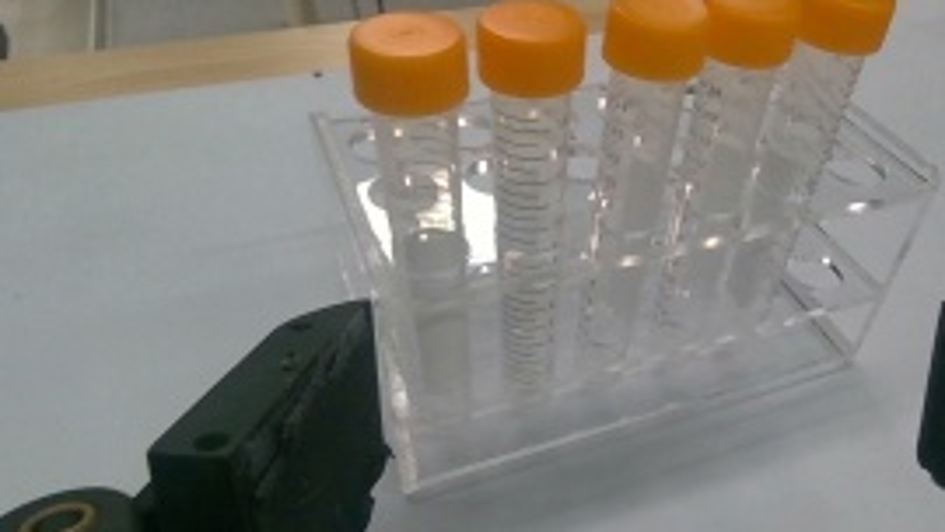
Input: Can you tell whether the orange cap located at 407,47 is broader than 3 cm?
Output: No.
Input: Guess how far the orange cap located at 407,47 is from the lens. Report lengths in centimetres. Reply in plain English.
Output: It's roughly 13.0 cm from the lens.
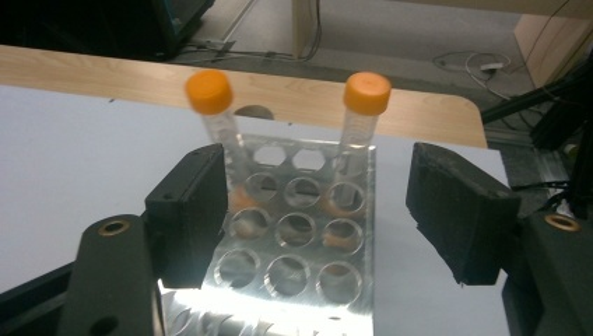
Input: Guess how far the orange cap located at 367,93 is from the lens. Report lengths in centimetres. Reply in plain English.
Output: It's roughly 13.6 cm from the lens.
